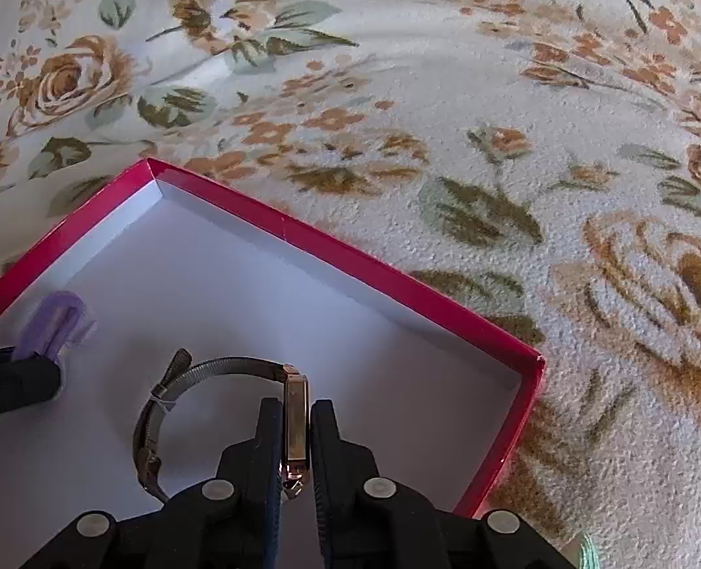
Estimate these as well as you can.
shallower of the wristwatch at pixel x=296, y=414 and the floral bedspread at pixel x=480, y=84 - the wristwatch
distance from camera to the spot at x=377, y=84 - 266 millimetres
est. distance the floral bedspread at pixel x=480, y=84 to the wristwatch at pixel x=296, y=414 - 257 millimetres
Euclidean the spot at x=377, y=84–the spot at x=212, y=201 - 158 millimetres
